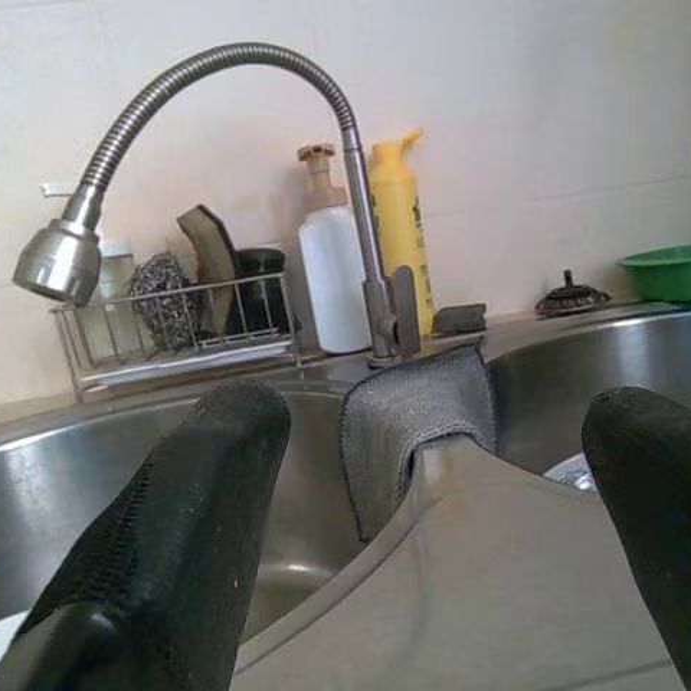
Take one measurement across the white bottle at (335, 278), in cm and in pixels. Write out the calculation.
True span ≈ 19.5 cm
Edges: (311, 145), (349, 352)
Span in pixels = √((349 - 311)² + (352 - 145)²) = 210 px
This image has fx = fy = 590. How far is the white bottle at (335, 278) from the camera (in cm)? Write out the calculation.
Depth = focal length × true span / span in pixels = 590 × 19.5 / 210 = 54.8 cm
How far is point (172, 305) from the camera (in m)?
0.530
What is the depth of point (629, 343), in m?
0.524
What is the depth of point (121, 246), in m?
0.536
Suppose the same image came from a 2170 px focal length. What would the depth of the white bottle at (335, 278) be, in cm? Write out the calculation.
Depth = focal length × true span / span in pixels = 2170 × 19.5 / 210 = 201.5 cm
